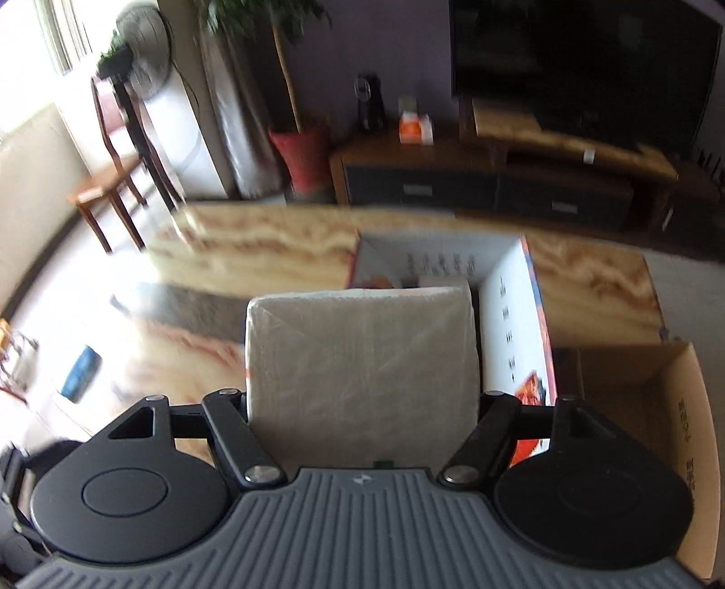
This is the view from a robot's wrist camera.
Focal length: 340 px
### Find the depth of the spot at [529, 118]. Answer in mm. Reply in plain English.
From the viewpoint of this photo, the spot at [529, 118] is 1018 mm away.

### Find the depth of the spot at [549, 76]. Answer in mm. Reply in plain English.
From the viewpoint of this photo, the spot at [549, 76] is 861 mm away.

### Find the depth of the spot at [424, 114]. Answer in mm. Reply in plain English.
From the viewpoint of this photo, the spot at [424, 114] is 1387 mm away.

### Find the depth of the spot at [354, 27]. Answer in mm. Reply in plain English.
From the viewpoint of this photo, the spot at [354, 27] is 1104 mm away.

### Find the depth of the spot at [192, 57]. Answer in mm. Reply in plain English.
From the viewpoint of this photo, the spot at [192, 57] is 982 mm away.

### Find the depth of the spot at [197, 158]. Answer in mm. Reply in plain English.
From the viewpoint of this photo, the spot at [197, 158] is 1306 mm away.

